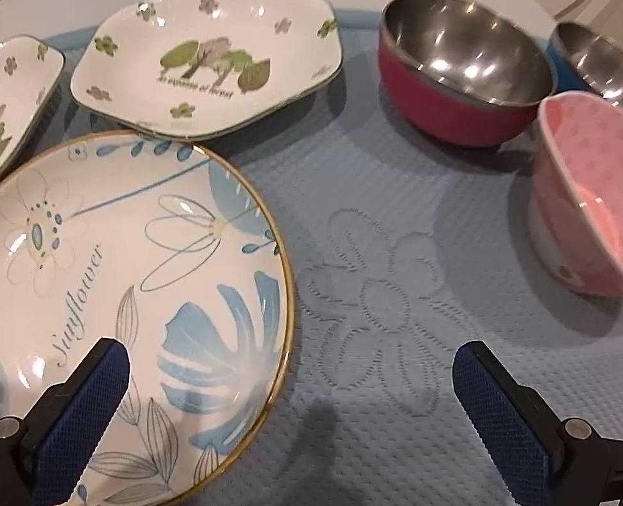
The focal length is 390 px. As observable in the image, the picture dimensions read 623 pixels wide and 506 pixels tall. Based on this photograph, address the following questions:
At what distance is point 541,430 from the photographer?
2.63 inches

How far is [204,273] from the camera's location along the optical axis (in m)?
0.18

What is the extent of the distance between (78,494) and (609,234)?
13.13 inches

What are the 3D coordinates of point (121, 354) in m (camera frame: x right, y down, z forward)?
(-0.053, 0.029, 0.099)

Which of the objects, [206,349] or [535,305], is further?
[535,305]

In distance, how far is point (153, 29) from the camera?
252mm

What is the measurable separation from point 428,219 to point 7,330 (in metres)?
0.24

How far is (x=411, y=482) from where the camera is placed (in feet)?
0.50

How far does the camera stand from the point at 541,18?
0.35 m

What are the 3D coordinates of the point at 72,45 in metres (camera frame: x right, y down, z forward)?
(-0.205, -0.178, 0.259)

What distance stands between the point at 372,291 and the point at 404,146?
9.6 cm

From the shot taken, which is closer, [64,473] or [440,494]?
[64,473]

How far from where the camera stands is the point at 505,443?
0.255 ft

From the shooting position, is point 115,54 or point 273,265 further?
point 115,54

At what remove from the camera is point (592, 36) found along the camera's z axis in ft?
0.75

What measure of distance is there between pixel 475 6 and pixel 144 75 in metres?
0.24

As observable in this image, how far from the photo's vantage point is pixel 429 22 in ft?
0.72

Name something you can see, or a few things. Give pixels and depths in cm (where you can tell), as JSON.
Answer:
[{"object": "pink bowl", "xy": [615, 195], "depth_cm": 20.9}, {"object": "blue steel bowl", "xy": [608, 70]}, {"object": "red steel bowl", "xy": [464, 76], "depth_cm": 23.5}, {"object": "blue mat", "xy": [346, 188], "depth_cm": 21.4}]
